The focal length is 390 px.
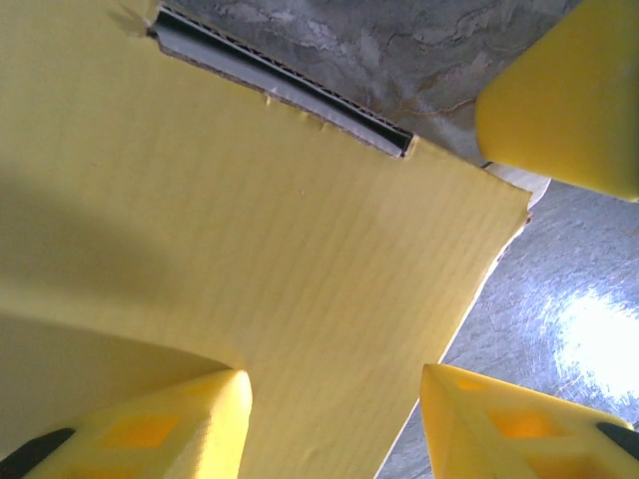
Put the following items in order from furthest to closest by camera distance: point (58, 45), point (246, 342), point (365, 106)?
point (365, 106), point (246, 342), point (58, 45)

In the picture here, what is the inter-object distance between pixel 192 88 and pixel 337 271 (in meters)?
0.05

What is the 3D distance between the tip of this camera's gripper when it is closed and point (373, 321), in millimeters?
19

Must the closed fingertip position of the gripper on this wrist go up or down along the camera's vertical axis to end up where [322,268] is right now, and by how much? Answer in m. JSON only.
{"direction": "up", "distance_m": 0.029}

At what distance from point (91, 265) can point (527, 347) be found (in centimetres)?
17.3

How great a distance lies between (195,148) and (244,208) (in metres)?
0.01

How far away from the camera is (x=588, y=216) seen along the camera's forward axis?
0.509ft

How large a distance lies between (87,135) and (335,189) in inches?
1.71

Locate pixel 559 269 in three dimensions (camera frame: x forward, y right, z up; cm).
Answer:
(16.1, 9.7, -1.2)

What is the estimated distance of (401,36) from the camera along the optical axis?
10.3 cm

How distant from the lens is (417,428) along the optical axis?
0.549 ft

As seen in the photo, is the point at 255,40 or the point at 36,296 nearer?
the point at 36,296

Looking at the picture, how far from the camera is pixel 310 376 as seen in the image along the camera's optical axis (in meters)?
0.09

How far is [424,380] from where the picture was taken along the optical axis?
0.290 ft

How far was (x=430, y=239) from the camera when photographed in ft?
0.30

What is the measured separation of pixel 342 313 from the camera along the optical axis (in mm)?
90

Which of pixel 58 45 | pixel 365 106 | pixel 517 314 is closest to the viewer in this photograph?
pixel 58 45

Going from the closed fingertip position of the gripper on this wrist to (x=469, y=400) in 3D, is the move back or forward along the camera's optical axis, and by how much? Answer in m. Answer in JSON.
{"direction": "back", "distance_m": 0.022}

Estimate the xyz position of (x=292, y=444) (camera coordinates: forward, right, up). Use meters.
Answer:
(0.101, -0.008, -0.053)

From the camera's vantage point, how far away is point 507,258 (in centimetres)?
14.8

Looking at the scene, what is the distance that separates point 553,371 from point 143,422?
188mm

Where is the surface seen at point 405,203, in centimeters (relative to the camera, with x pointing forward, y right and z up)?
(8.5, 1.8, 0.8)

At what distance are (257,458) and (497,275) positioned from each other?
10.6cm

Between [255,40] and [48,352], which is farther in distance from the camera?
[255,40]

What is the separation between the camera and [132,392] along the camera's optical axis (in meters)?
0.08

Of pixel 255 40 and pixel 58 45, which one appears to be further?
pixel 255 40

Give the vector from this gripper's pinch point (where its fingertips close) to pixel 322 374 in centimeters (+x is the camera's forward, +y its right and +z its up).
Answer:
(0.2, -0.2, 0.2)
